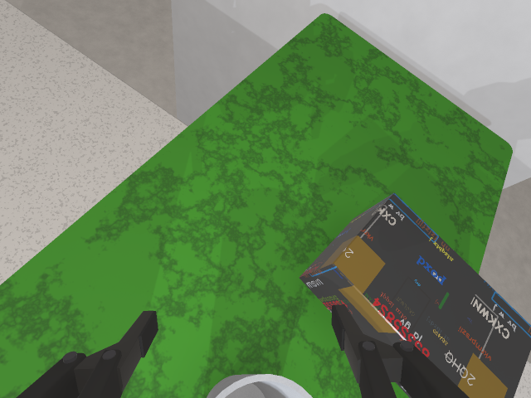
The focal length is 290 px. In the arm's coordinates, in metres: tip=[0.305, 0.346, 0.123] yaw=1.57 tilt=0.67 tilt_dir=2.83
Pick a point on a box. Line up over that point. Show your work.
Box: pixel (422, 298)
Where the gripper would land if it went straight down: (225, 319)
Gap right in the picture ≈ 0.125 m
Gap up in the picture ≈ 0.009 m
Picture right, in the arm's axes = (cos(yaw), sin(yaw)) = (cos(1.57), sin(1.57)) = (0.001, 1.000)
Picture up, in the arm's axes = (-sin(yaw), cos(yaw)) = (-1.000, 0.001)
Move = gap right × picture right + gap up × picture up = 0.125 × (0.001, 1.000) + 0.009 × (-1.000, 0.001) = (-0.009, 0.125) m
New position = tip + move = (0.305, 0.346) + (-0.009, 0.125) = (0.296, 0.471) m
Distance to move = √((-0.009)² + 0.125²) = 0.125 m
Lined up before the move (within 0.02 m)? 0.125 ≥ 0.02, so no
